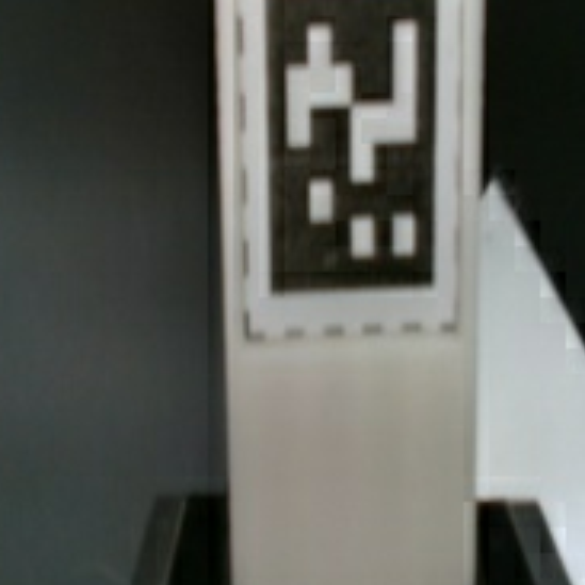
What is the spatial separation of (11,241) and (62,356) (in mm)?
17

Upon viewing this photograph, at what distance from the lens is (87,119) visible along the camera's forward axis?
0.322 feet

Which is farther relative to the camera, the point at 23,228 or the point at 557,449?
the point at 557,449

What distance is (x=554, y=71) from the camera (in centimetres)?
10.2

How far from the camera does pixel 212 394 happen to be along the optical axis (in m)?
0.12

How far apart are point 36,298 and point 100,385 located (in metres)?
0.02

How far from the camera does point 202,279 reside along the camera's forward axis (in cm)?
10.8

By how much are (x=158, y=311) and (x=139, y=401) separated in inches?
0.52

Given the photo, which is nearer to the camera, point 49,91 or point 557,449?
point 49,91

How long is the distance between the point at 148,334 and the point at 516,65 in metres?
0.08

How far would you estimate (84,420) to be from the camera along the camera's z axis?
11.4 cm

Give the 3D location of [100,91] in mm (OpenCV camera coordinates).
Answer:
(-36, -22, 97)

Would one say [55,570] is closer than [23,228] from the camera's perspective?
No

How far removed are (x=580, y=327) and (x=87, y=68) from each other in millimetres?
112

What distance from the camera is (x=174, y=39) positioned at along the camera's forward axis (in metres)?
0.10

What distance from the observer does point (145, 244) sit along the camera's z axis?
105mm

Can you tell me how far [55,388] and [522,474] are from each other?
0.364 feet

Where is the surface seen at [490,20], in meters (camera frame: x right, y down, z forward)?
(0.040, -0.031, 0.099)

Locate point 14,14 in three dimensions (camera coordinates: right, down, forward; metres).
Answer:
(-0.050, -0.028, 0.093)

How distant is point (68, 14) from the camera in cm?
9.4

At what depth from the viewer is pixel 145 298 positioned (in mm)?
108
